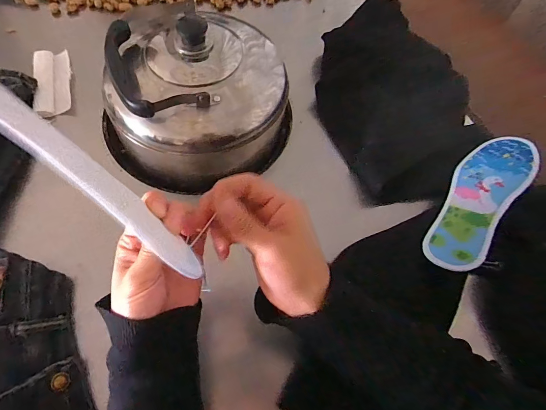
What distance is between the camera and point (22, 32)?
527 millimetres

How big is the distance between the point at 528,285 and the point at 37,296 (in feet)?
1.91

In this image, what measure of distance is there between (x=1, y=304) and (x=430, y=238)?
1.595 feet

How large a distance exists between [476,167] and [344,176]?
0.17 meters

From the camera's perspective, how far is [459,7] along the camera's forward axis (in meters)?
1.18

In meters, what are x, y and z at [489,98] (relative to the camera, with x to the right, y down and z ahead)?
(0.788, -0.397, 1.275)

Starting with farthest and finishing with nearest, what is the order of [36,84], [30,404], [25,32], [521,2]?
[521,2] → [25,32] → [36,84] → [30,404]

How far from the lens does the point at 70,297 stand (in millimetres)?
352

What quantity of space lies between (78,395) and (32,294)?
115 mm

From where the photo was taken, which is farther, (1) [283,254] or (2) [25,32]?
(2) [25,32]

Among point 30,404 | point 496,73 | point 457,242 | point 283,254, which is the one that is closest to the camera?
point 283,254

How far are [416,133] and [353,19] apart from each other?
23.7 centimetres

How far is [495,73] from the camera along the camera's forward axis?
119.3 cm

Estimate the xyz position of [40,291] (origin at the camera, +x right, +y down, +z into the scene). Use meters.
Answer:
(-0.255, 0.094, 0.342)

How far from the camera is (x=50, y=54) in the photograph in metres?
0.50

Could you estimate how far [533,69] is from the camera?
1031 millimetres

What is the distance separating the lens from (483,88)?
1279 mm

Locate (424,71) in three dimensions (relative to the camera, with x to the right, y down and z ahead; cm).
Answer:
(22.8, -20.6, 51.6)

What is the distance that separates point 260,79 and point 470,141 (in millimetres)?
329

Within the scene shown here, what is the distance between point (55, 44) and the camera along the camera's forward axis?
53.1 centimetres

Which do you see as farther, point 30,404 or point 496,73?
point 496,73

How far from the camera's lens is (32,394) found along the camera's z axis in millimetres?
306

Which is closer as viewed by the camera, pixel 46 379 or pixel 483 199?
pixel 46 379
